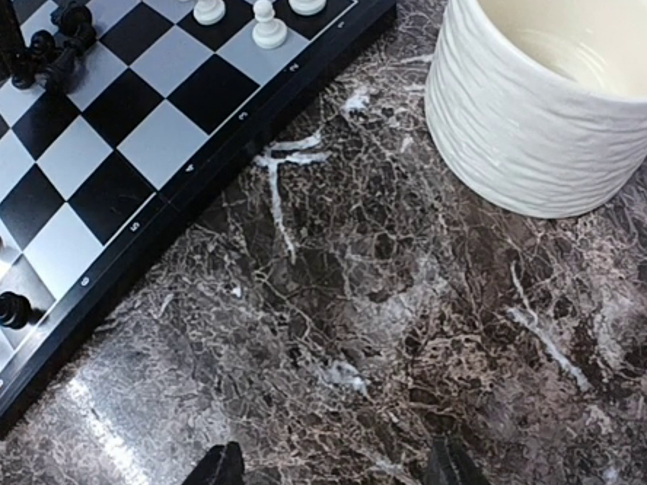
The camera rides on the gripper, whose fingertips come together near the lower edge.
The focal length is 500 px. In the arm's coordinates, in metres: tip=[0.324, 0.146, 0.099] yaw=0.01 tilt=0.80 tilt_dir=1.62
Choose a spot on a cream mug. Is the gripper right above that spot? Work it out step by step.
Cream mug: pixel (574, 50)
Where the gripper would land: (348, 433)
Error right in the picture ~ 0.100 m
Error up in the picture ~ 0.147 m
Picture right, in the arm's axes = (cos(yaw), sin(yaw)) = (cos(0.01), sin(0.01)) = (1.000, 0.010)
Picture up, in the arm's axes = (-sin(yaw), cos(yaw)) = (-0.010, 1.000)
Move = error right * picture right + error up * picture up = 0.100 * (1.000, 0.010) + 0.147 * (-0.010, 1.000) = (0.099, 0.148) m
New position = tip + move = (0.324, 0.146) + (0.099, 0.148) = (0.423, 0.294) m
Distance to move = sqrt(0.099**2 + 0.148**2) = 0.178 m
Lined up (within 0.02 m)? 0.178 >= 0.02, so no
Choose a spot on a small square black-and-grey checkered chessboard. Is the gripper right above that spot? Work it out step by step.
Small square black-and-grey checkered chessboard: pixel (89, 178)
Where the gripper would land: (348, 433)
Error right in the picture ~ -0.113 m
Error up in the picture ~ 0.103 m
Picture right, in the arm's axes = (cos(yaw), sin(yaw)) = (cos(0.01), sin(0.01)) = (1.000, 0.010)
Picture up, in the arm's axes = (-sin(yaw), cos(yaw)) = (-0.010, 1.000)
Move = error right * picture right + error up * picture up = -0.113 * (1.000, 0.010) + 0.103 * (-0.010, 1.000) = (-0.114, 0.102) m
New position = tip + move = (0.324, 0.146) + (-0.114, 0.102) = (0.210, 0.248) m
Distance to move = sqrt((-0.114)**2 + 0.102**2) = 0.153 m
Lined up (within 0.02 m)? 0.153 >= 0.02, so no
